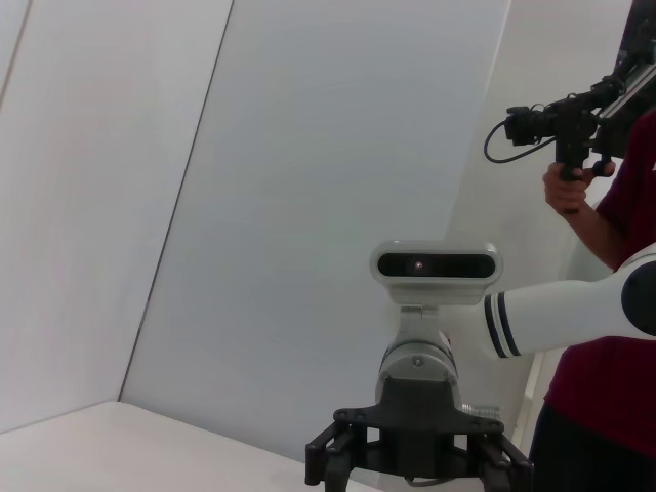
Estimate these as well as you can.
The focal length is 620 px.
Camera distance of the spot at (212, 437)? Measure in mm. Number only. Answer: 855
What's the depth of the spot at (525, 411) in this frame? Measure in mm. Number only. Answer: 1717
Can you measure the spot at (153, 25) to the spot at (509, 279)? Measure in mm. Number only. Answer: 1419
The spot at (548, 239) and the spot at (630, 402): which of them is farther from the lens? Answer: spot at (548, 239)
